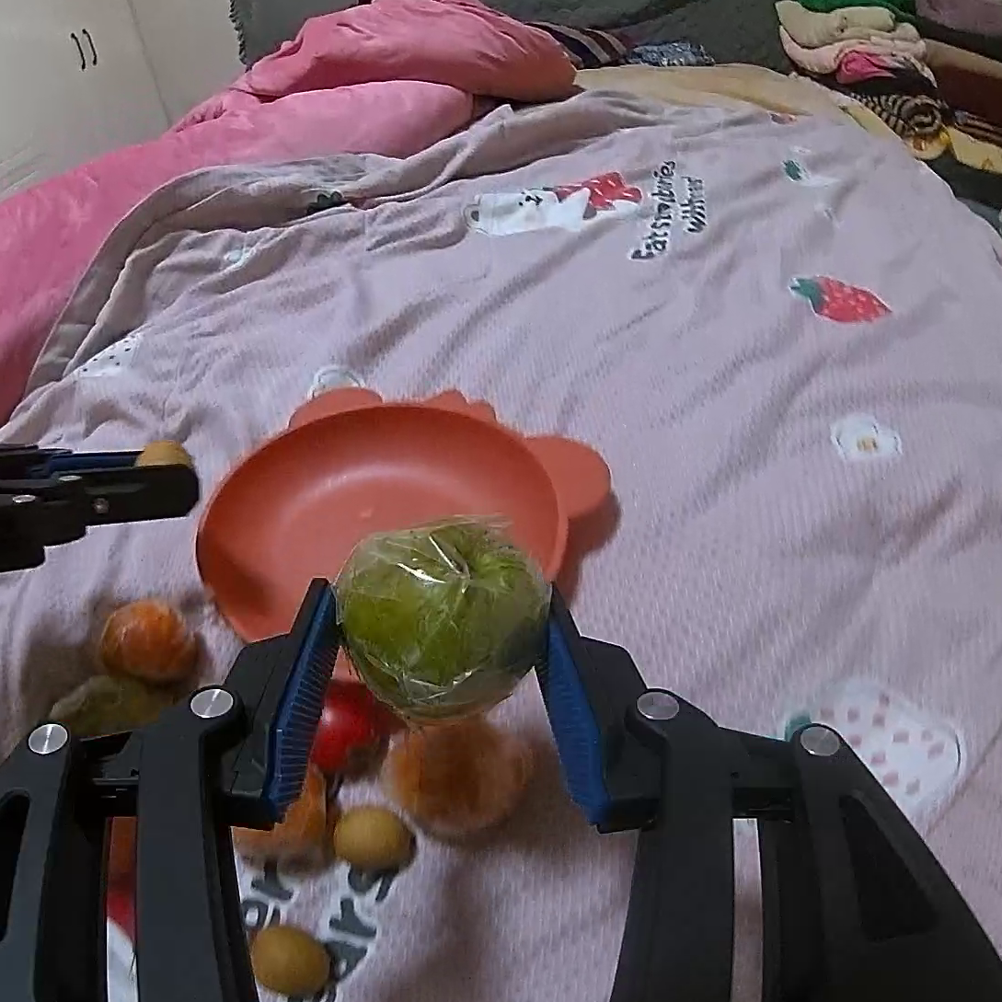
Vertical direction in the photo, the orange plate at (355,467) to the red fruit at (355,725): down.
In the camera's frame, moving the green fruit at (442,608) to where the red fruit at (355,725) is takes 2.7 centimeters to the left, 5.9 centimeters down and 6.6 centimeters forward.
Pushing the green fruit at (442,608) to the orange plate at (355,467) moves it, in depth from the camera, farther
